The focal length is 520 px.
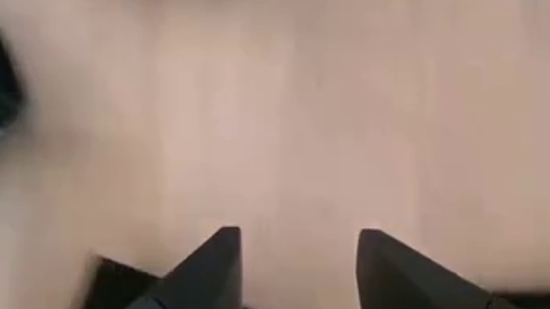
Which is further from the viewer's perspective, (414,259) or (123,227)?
(123,227)

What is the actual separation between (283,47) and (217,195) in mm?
61

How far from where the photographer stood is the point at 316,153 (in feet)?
0.642

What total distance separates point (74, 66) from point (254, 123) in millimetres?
68

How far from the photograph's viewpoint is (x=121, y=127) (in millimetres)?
186

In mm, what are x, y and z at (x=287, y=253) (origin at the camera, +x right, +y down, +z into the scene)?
(4, 36, 188)

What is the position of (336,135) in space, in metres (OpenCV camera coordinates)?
(0.023, -0.007, 0.198)

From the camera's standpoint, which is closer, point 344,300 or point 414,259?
point 414,259

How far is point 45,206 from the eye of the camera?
0.177 metres

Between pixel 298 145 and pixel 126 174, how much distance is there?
0.063m

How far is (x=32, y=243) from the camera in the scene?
0.175 metres

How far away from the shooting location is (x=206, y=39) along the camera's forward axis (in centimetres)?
19.6

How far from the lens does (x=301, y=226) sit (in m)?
0.191

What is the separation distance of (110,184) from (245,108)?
0.056 metres

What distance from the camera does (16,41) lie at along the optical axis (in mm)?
185

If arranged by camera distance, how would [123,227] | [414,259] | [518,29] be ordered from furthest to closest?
[518,29], [123,227], [414,259]

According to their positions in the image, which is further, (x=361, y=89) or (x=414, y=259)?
(x=361, y=89)

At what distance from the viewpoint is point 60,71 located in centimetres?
18.6

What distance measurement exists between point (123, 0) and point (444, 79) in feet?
0.415

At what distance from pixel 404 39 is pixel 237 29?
0.065 metres

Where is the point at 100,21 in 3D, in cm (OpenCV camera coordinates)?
(-6.4, -4.9, 19.1)

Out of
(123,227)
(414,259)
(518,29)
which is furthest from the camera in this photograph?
(518,29)

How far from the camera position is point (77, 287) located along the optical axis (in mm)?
175
